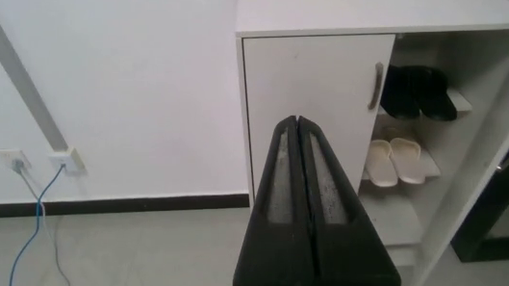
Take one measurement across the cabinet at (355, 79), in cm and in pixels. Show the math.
Physical size ≈ 59.4 cm
Endpoints: (238, 4), (494, 168)
Size in the image = √((494 - 238)² + (168 - 4)²) = 304 px
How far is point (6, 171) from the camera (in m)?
0.992
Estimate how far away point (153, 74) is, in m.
0.800
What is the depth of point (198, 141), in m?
0.946
